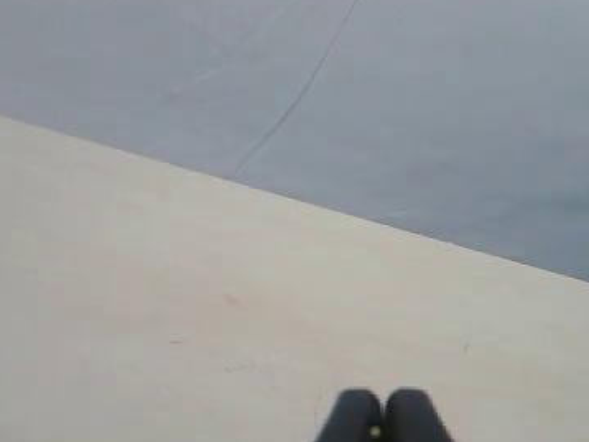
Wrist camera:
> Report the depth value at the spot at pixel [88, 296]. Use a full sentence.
In this image, the depth of the spot at pixel [88, 296] is roughly 50.1 cm.
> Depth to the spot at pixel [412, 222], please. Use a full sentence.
The camera is separated from the spot at pixel [412, 222] by 83.9 cm.
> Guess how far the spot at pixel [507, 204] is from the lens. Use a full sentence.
From the lens, the spot at pixel [507, 204] is about 83.2 cm away.
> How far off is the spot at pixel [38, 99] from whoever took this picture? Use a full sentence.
The camera is separated from the spot at pixel [38, 99] by 77.4 cm.
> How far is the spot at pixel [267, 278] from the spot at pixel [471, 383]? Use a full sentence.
The distance of the spot at pixel [267, 278] from the spot at pixel [471, 383] is about 15.9 cm.
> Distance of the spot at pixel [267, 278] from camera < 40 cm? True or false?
false
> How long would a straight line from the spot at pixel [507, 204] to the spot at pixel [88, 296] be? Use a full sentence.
The straight-line distance between the spot at pixel [507, 204] and the spot at pixel [88, 296] is 48.3 cm.
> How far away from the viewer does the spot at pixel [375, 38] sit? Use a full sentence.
The distance from the camera to the spot at pixel [375, 38] is 76.5 cm.
